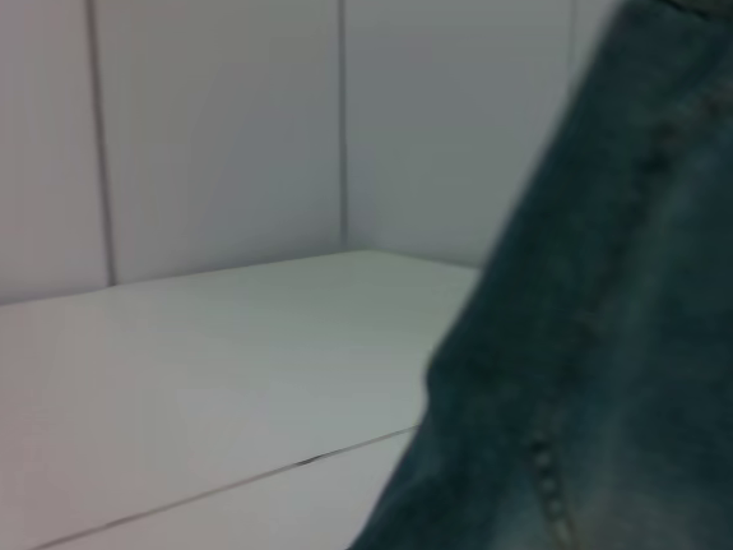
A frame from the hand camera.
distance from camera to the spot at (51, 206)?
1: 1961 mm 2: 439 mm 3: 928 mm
3: 928 mm
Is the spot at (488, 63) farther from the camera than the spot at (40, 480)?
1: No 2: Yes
2: Yes
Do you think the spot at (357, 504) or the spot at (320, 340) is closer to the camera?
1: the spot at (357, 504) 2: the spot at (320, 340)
1: the spot at (357, 504)
